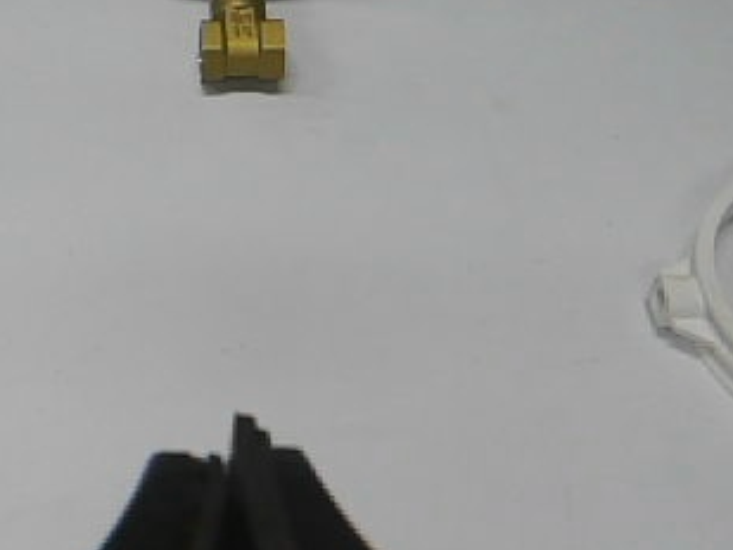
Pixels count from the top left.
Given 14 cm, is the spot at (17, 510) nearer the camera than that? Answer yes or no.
no
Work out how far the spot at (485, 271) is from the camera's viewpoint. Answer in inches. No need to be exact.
17 in.
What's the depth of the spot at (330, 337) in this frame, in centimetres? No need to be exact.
That's 40 cm.
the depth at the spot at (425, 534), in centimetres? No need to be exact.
Approximately 36 cm.
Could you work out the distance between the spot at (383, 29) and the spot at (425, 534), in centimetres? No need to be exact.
About 23 cm, straight-line.
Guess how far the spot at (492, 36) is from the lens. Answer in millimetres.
502 mm or so.
